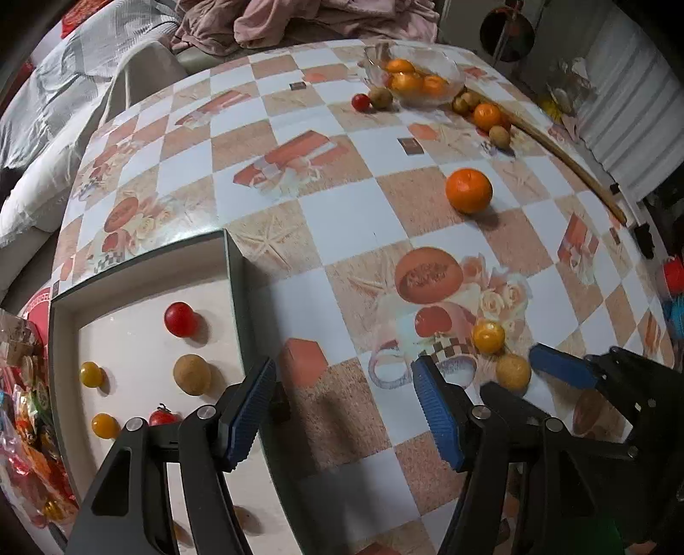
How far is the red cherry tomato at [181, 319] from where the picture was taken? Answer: About 14 cm
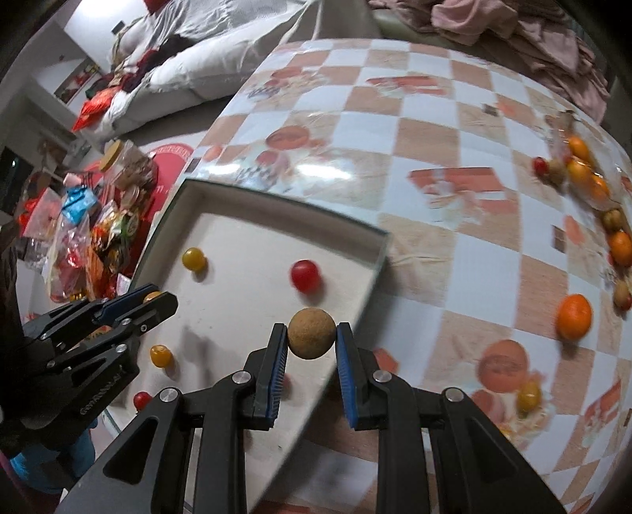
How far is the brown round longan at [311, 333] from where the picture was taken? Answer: About 11 cm
